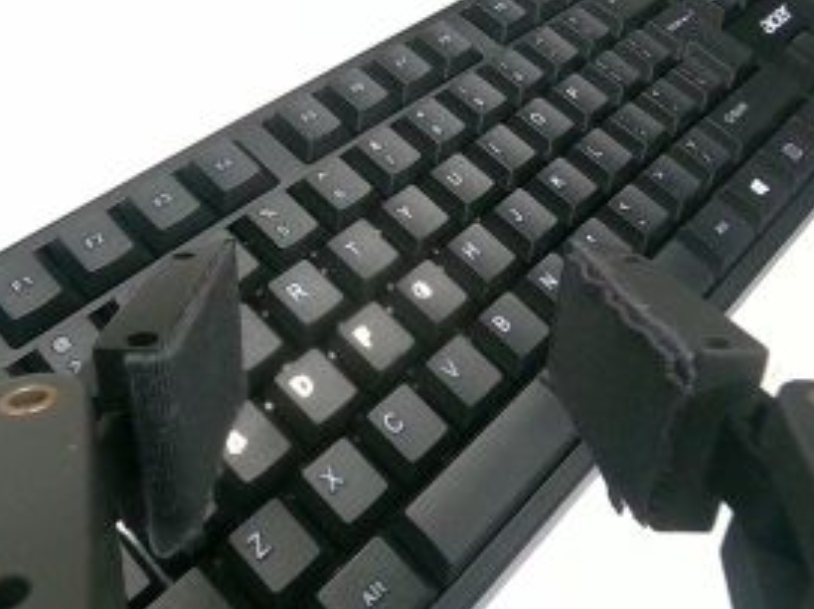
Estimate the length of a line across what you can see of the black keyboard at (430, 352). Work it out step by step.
Real size ≈ 12.8 cm
Edge pixels: (289, 97), (532, 536)
Apparent size = √((532 - 289)² + (536 - 97)²) = 502 px
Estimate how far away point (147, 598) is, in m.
0.12
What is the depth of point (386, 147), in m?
0.17
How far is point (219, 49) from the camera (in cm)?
21.8
